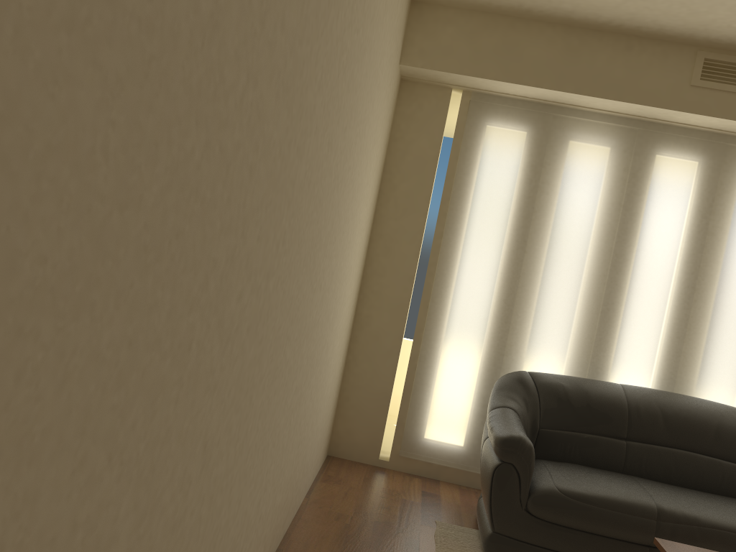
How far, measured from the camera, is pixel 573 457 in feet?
12.3

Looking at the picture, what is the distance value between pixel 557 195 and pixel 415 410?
67.2 inches

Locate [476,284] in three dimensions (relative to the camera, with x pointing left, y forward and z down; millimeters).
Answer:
(-718, 4232, 60)

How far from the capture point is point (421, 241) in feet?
14.0

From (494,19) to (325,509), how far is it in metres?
3.05

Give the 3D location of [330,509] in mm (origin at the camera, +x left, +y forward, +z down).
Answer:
(201, 3469, 1269)

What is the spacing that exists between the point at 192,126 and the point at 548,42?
3376mm

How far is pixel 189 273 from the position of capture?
1169mm

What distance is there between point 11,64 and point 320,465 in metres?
3.74

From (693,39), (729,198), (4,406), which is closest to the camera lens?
(4,406)

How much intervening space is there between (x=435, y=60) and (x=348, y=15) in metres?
1.95

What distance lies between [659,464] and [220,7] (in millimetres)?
3613

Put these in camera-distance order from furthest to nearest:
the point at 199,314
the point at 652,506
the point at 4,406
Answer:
the point at 652,506 → the point at 199,314 → the point at 4,406

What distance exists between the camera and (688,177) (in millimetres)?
4094

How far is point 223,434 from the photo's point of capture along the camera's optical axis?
1.62 meters

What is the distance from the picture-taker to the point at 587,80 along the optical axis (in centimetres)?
387

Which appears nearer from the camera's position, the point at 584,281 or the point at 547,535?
the point at 547,535

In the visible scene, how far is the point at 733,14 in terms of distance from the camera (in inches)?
132

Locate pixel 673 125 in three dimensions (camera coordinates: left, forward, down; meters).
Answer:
(-1.97, 4.10, -0.97)

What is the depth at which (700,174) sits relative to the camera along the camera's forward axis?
4088 mm

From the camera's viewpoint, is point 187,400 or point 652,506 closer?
point 187,400

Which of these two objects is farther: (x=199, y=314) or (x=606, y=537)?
(x=606, y=537)

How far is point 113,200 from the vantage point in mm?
849
